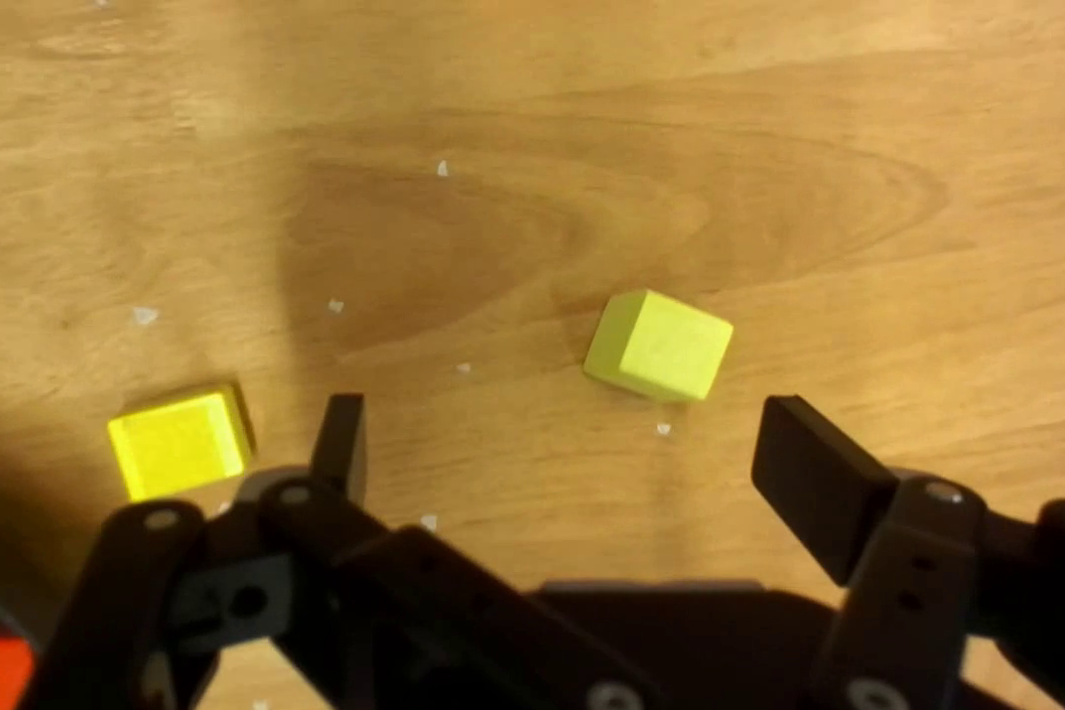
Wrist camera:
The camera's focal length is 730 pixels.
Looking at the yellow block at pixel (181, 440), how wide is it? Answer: I'd estimate 28 mm.
